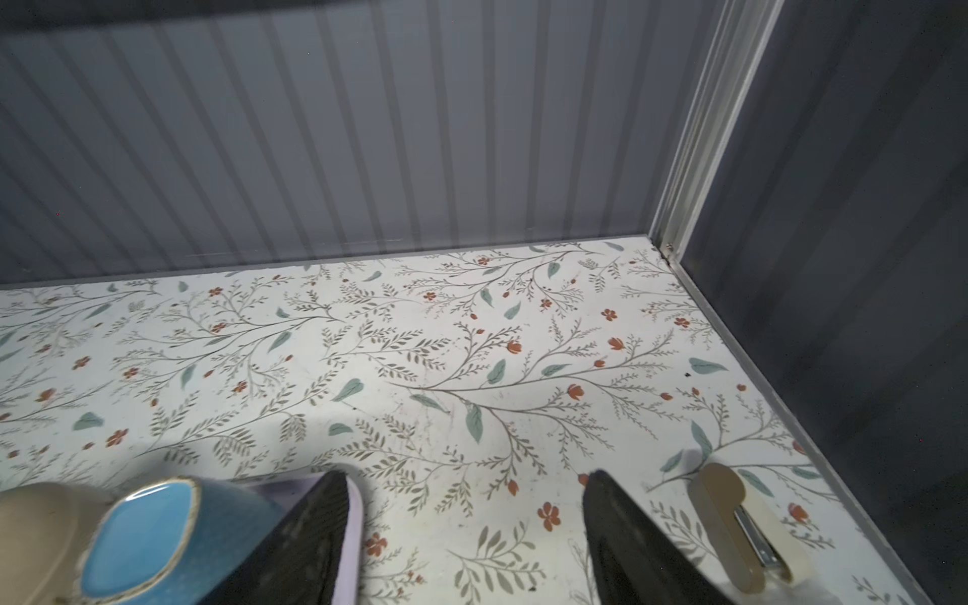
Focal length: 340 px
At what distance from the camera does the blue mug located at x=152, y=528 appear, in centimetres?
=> About 17 centimetres
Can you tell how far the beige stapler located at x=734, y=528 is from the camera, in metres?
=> About 0.22 metres
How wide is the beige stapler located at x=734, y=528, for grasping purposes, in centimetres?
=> About 4 centimetres
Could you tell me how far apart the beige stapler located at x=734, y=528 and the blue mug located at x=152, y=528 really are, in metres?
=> About 0.33 metres
